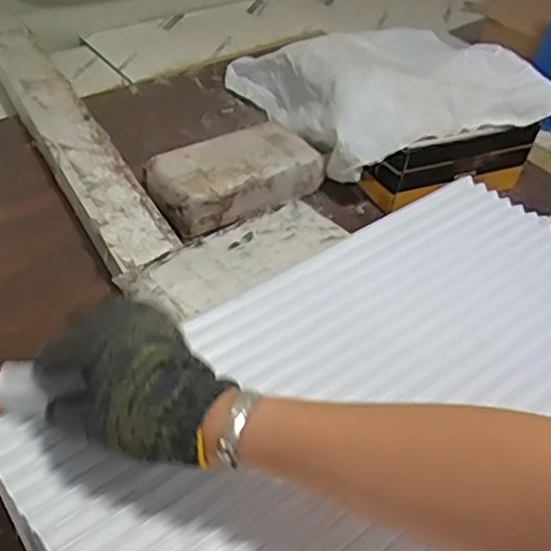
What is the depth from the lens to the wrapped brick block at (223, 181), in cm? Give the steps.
Edges: (155, 203), (316, 150)
Physical size across the view ≈ 21.9 cm
Apparent size = sqrt((316 - 155)^2 + (203 - 150)^2) = 169 px
Focal length ≈ 660 px
Depth = focal length * physical size / apparent size = 660 * 21.9 / 169 = 85.5 cm
